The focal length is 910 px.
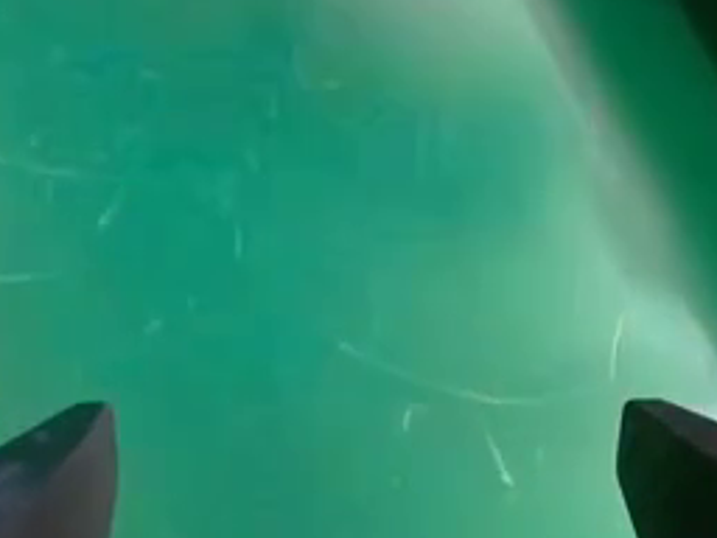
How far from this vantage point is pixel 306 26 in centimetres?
25.2

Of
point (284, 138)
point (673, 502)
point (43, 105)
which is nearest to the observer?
point (673, 502)

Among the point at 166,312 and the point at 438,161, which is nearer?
the point at 166,312

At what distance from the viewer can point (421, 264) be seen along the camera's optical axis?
0.784 feet

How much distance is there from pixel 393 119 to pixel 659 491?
0.170 meters

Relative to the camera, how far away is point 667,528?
9.7cm

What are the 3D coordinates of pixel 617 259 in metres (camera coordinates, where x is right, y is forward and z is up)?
(0.074, 0.268, 0.003)

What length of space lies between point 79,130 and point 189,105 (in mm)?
29

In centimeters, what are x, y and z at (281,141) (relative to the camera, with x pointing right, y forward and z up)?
(-2.0, 23.5, 3.3)

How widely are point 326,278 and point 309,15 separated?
0.260 feet

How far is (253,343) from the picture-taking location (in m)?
0.211

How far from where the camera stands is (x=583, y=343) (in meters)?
0.252

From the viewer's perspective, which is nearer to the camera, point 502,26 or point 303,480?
point 303,480

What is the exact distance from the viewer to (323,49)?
0.252 metres

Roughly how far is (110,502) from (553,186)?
0.635ft

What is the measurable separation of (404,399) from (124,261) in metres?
0.074

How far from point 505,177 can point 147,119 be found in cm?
10.3

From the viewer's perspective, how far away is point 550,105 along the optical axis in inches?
11.06

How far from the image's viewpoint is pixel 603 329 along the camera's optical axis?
257 millimetres

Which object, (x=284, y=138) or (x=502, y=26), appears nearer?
(x=284, y=138)

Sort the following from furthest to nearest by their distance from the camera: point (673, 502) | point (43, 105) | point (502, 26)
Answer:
1. point (502, 26)
2. point (43, 105)
3. point (673, 502)

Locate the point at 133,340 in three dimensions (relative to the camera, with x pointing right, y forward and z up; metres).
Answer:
(-0.050, 0.198, -0.016)

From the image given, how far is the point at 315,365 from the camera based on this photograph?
21.5 centimetres
